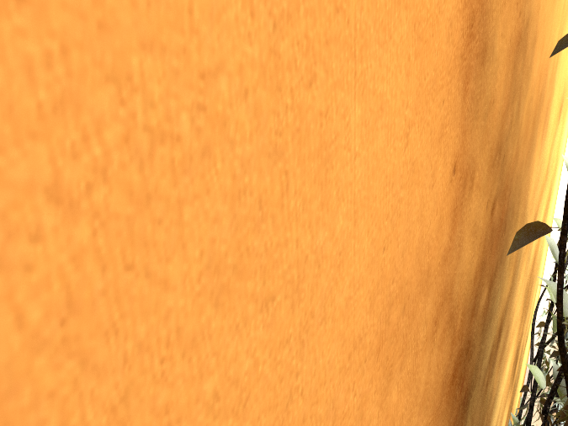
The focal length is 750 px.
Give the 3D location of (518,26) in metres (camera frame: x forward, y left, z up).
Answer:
(1.05, -0.33, 0.26)

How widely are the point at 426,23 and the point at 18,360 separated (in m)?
0.43

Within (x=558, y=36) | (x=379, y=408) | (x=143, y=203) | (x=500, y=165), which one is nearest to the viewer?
(x=143, y=203)

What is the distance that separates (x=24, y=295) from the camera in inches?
7.7

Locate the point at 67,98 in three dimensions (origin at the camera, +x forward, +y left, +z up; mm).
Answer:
(198, 57, 30)

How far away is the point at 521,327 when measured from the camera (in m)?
2.34

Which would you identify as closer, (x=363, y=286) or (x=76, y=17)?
(x=76, y=17)

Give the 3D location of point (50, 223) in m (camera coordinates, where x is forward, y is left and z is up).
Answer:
(0.20, 0.06, 0.00)

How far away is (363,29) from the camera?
42 cm

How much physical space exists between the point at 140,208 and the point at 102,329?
0.04 m

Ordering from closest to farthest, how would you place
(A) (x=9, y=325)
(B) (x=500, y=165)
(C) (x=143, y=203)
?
(A) (x=9, y=325) < (C) (x=143, y=203) < (B) (x=500, y=165)

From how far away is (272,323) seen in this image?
36cm

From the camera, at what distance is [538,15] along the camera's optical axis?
1.27 m

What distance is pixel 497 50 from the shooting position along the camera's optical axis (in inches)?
35.4

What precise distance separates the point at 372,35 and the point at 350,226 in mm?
114

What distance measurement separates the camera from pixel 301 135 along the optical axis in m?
0.36

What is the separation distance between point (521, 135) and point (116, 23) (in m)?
1.22

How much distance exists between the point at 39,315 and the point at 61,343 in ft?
0.05

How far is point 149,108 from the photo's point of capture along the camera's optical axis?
0.23 meters

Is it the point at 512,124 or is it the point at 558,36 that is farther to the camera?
the point at 558,36

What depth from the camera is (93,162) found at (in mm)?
213

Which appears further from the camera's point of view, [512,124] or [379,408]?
[512,124]

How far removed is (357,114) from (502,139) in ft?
2.36
